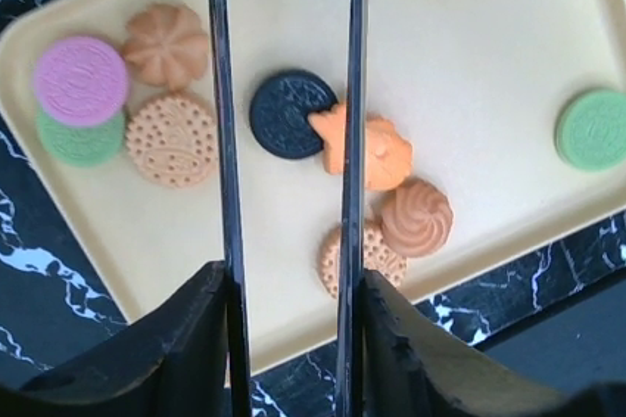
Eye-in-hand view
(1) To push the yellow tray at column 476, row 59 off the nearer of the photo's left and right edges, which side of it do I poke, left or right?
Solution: left
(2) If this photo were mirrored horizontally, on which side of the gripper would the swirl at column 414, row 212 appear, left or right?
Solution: left
